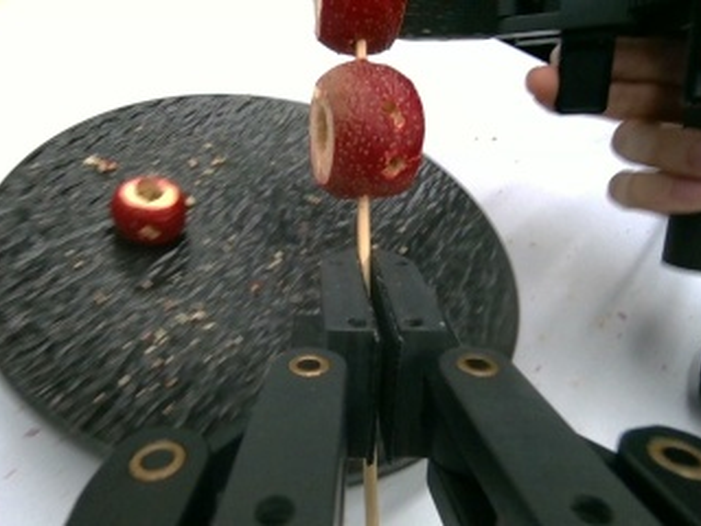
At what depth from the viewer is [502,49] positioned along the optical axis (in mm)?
475

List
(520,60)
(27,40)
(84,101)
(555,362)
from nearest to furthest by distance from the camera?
(555,362) → (84,101) → (27,40) → (520,60)

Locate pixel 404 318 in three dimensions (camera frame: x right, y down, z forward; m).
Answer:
(0.009, 0.009, 0.080)

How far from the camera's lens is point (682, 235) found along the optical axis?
17.3 centimetres

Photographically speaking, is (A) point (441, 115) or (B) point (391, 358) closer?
(B) point (391, 358)

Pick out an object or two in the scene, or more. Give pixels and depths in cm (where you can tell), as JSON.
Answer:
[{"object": "round black plate", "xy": [71, 329], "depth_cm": 14.5}, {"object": "thin wooden skewer", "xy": [364, 231]}]

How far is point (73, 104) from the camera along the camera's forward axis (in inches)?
10.04

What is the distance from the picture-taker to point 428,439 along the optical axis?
7.9cm

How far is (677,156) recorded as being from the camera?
0.162m

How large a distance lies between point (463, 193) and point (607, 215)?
118 millimetres

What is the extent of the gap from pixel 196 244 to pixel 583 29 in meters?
0.164

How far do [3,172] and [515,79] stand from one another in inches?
15.42

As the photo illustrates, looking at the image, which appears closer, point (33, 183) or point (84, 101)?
point (33, 183)

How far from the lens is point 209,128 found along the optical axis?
0.241 metres

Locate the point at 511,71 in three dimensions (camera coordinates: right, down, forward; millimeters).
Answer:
(143, -172, 437)

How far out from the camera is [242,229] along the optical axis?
0.206 metres

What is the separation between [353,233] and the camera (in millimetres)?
222

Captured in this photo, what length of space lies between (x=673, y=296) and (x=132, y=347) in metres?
0.263
